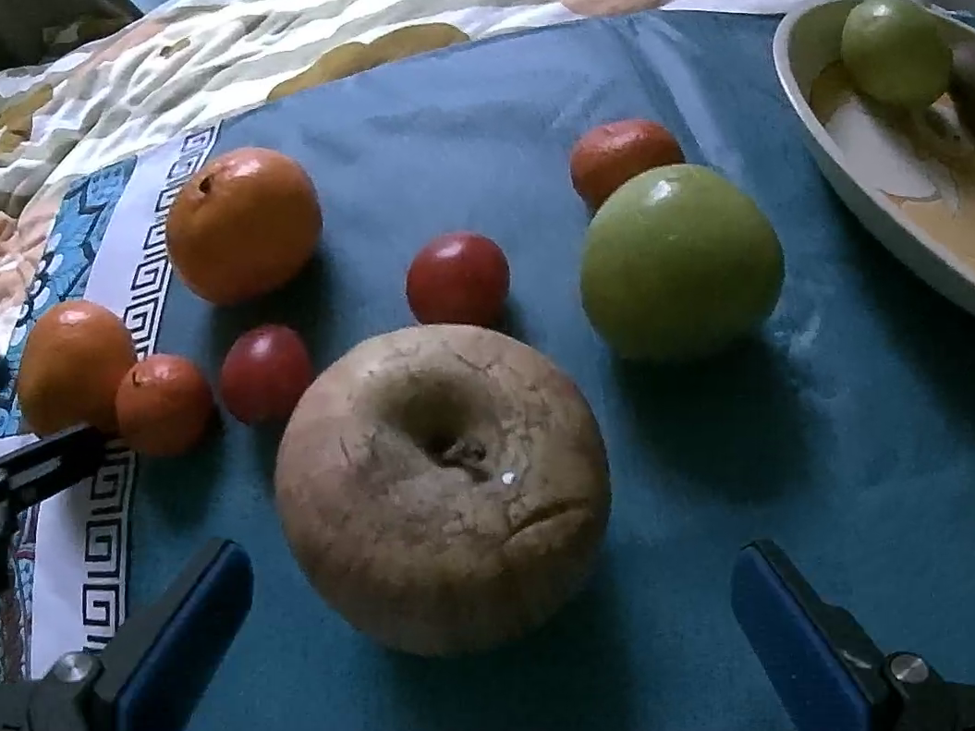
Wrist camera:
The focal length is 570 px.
Query: If this picture were rotated 180 degrees, would the green apple at (684, 262) end up to the left or right of the wrinkled brown apple at (443, 476)?
Result: left
Query: Looking at a transparency of this image from the side where it reads correctly, is the green apple at (684, 262) to the right or left?
Result: right
Query: Moving sideways, through which edge could the white bowl at (808, 38) leave the frame only after the longer trip: left or right?
Result: left
